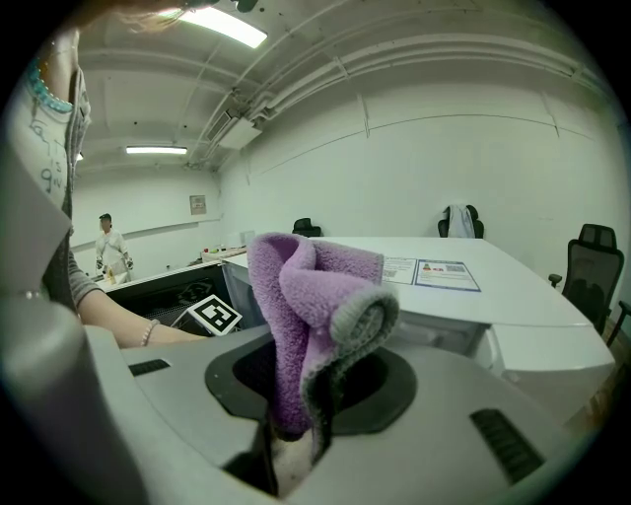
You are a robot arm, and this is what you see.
Distance (the surface at [440, 286], the surface at [285, 189]) - 2.64 m.
direct distance the purple cloth at [310, 306]–the surface at [263, 167] - 3.23 m.
measured distance the surface at [253, 161] to the surface at [235, 171] - 0.90 m.
direct distance the surface at [290, 186]–the surface at [245, 303] - 2.39 m.
